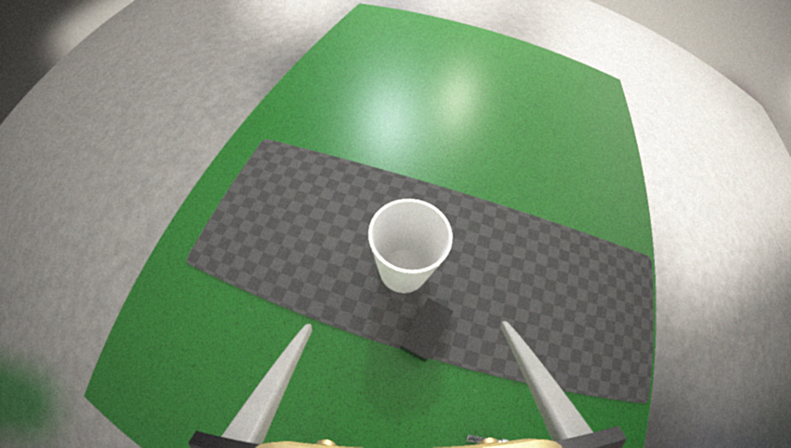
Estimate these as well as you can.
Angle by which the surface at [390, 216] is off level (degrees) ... 82 degrees
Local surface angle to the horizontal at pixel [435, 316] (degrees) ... 0 degrees
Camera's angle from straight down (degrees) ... 30 degrees
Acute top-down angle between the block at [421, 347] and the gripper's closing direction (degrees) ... 61 degrees
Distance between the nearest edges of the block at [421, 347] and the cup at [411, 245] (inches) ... 0.7 inches
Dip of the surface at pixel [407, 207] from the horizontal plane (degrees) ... 82 degrees
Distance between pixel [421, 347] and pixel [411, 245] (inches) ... 5.0 inches
